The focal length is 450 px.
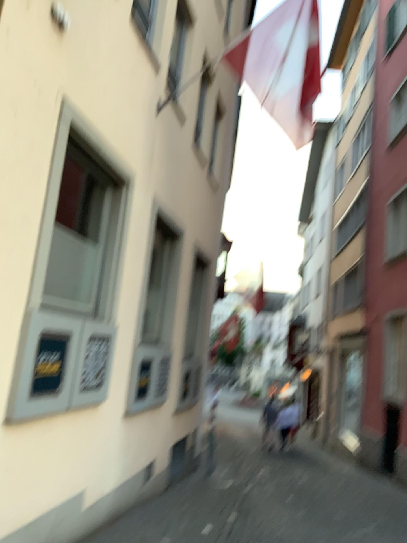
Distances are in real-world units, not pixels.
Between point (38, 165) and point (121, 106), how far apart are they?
149cm

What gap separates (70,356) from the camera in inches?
135

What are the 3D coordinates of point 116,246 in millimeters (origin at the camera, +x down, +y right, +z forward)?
(-188, -826, 4352)

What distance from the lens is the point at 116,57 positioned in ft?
13.2

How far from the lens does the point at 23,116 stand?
109 inches

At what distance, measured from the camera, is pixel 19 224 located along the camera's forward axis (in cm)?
281

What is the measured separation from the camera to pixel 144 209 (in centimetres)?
477

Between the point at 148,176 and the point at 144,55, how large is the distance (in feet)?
4.03

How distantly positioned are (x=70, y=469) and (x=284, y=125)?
12.6 feet

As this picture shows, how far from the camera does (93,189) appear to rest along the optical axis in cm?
430

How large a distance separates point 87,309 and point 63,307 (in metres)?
0.40

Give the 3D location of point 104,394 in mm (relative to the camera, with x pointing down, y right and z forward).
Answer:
(1195, -917, 4211)

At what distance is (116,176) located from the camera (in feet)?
14.1

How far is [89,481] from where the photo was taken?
13.3 ft

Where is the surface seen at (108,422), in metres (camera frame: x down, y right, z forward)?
(1.50, -0.91, 4.37)

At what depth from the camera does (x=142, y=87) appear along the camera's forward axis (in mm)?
4660

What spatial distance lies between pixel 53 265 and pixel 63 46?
1552mm

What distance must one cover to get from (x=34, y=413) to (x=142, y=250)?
7.02 feet
